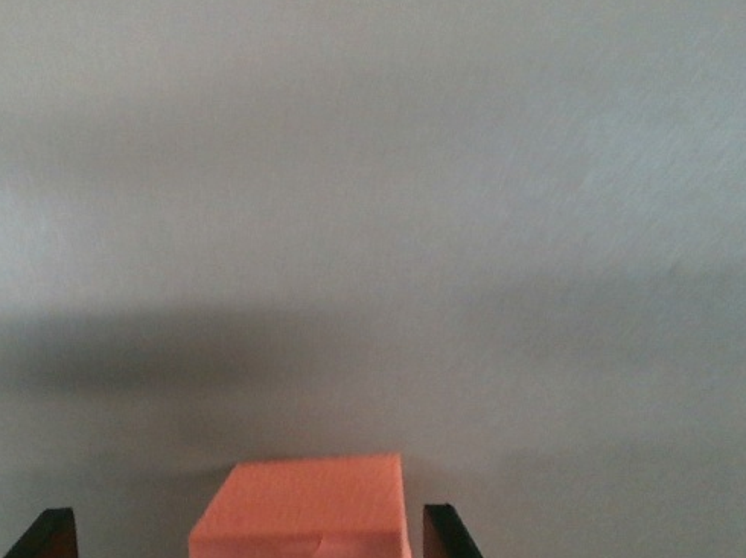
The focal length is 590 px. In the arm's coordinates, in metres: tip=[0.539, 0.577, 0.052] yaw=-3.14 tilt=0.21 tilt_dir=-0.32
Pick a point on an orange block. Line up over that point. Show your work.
Orange block: pixel (302, 557)
Spot straight below the gripper: (251, 516)
Gap right in the picture ~ 0.018 m
Gap up in the picture ~ -0.002 m
Picture right, in the arm's axes = (cos(yaw), sin(yaw)) = (cos(-3.14), sin(-3.14)) = (-1.000, -0.002)
Picture up, in the arm's axes = (-sin(yaw), cos(yaw)) = (0.002, -1.000)
Move = gap right * picture right + gap up * picture up = 0.018 * (-1.000, -0.002) + (-0.002) * (0.002, -1.000) = (-0.018, 0.002) m
Target = tip + move = (0.539, 0.577) + (-0.018, 0.002) = (0.521, 0.579) m
Distance to move = sqrt((-0.018)**2 + 0.002**2) = 0.018 m
Lined up already (within 0.02 m)? 0.018 < 0.02, so yes
